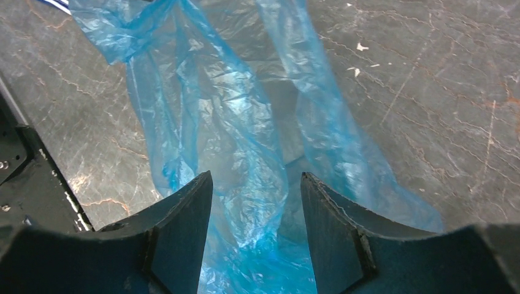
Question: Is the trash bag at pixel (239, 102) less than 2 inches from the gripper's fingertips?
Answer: No.

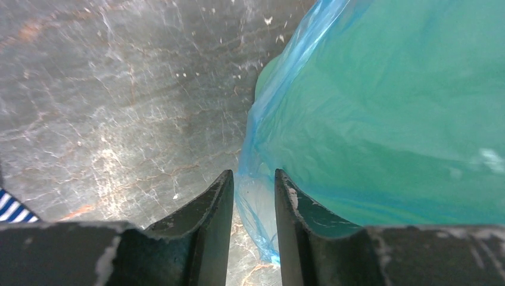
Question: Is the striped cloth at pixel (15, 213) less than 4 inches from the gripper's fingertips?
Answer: No.

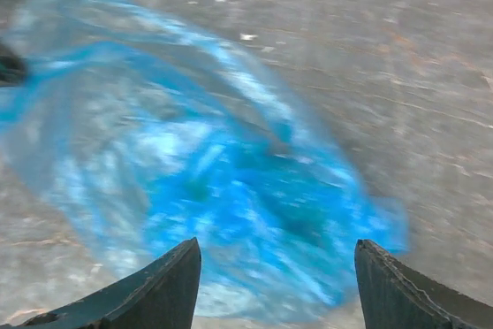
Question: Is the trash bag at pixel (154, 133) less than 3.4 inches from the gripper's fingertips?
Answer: No.

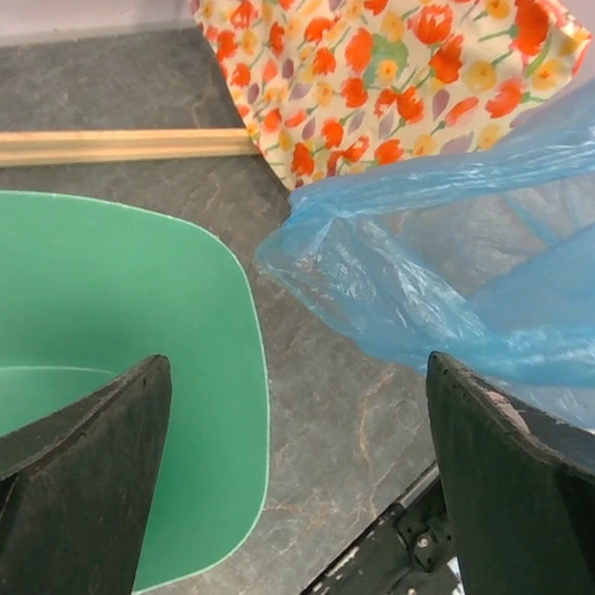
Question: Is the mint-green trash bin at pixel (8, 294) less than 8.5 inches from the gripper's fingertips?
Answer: No.

